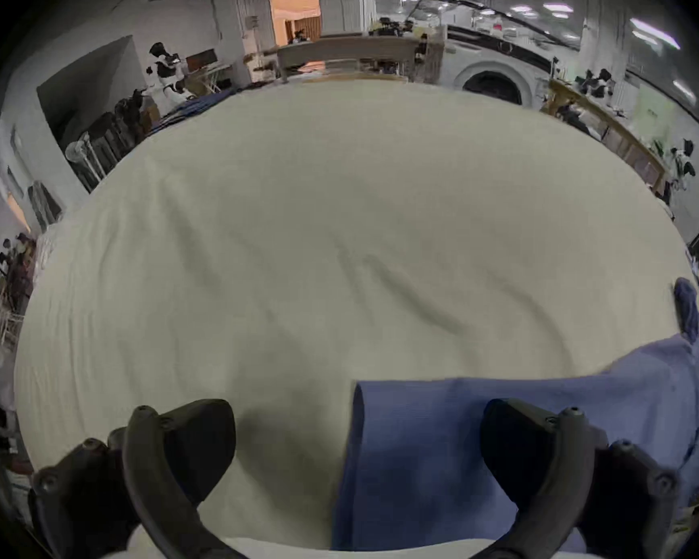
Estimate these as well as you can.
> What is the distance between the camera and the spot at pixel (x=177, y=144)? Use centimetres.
31.9cm
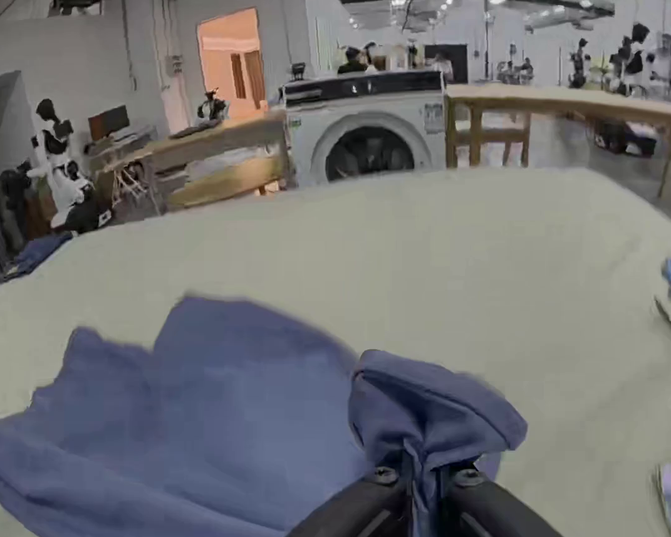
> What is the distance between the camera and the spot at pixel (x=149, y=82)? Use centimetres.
499.2cm
